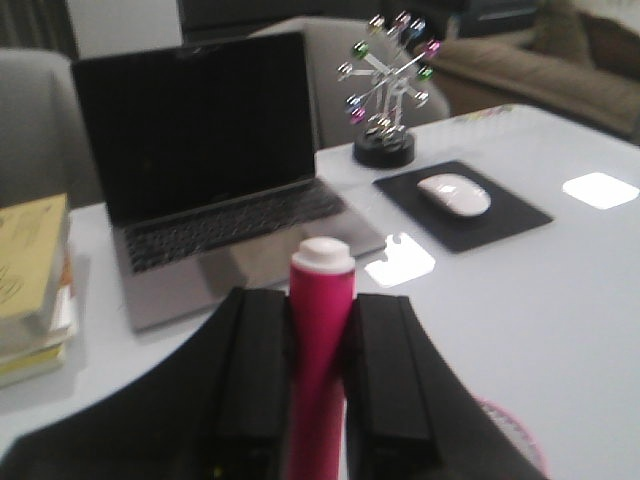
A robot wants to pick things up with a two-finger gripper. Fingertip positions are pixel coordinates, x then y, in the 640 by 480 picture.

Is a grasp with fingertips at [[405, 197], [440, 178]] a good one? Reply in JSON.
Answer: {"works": false, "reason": "slips"}

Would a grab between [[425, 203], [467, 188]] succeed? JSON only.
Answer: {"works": true}

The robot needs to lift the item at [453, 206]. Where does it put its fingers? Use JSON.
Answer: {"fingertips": [[439, 216], [496, 205]]}

